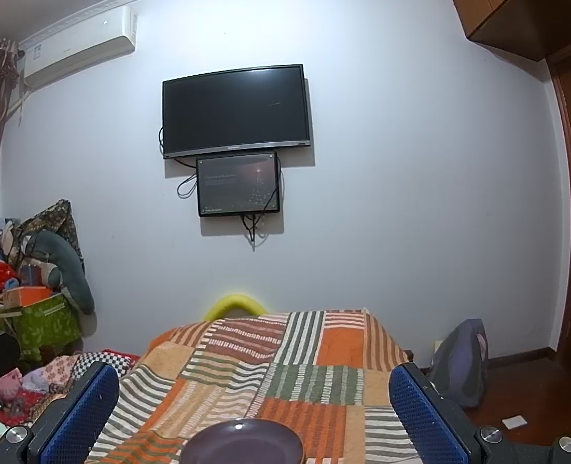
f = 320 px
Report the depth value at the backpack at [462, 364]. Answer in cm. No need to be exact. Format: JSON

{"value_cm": 129}

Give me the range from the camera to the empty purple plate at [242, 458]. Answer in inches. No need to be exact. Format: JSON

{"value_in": 16}

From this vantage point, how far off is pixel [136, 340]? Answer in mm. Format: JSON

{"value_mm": 1613}

